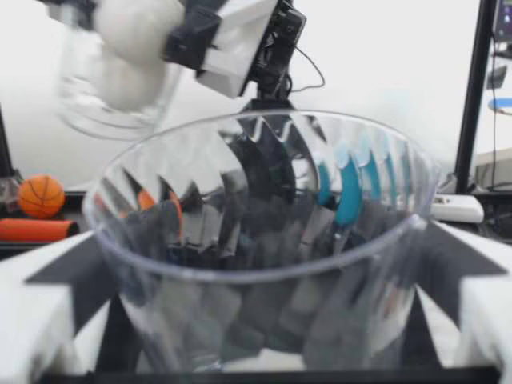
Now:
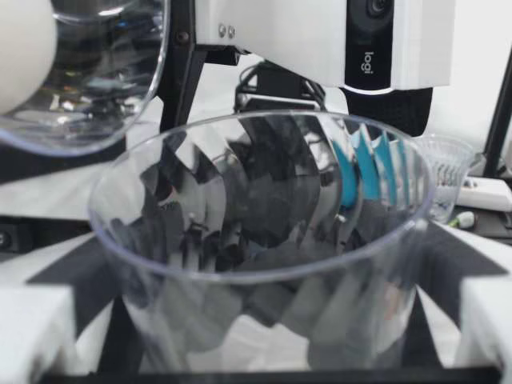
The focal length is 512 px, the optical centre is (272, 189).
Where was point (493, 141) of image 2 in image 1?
[461, 161]
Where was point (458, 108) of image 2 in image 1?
[429, 135]
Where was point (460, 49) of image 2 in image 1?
[425, 84]
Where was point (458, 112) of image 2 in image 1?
[429, 139]
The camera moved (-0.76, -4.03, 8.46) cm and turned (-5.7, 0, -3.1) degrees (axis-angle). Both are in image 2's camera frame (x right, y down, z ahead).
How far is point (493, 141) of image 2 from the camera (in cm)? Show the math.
Same point in image 1: (461, 161)
Lens distortion: small
Corrected for the turn = (461, 161) rotated by (5.7, 0, 3.1) degrees = (465, 120)
Shift in x = 465 − 493 = -28 px
Pixels from centre = 465 − 272 = 193 px
Depth = (focal length × move right − pixels from centre × move ahead) / shift = (512 × (-0.76) − 193 × 8.46) / (-28) = (-389.12 − 1632.78) / (-28) = -2021.9 / (-28) = 72.2 cm
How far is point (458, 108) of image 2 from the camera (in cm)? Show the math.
Same point in image 1: (429, 135)
Lens distortion: small
Corrected for the turn = (429, 135) rotated by (5.7, 0, 3.1) degrees = (435, 92)
Shift in x = 435 − 458 = -23 px
Pixels from centre = 435 − 272 = 163 px
Depth = (focal length × move right − pixels from centre × move ahead) / shift = (512 × (-0.76) − 163 × 8.46) / (-23) = (-389.12 − 1378.98) / (-23) = -1768.1 / (-23) = 76.9 cm
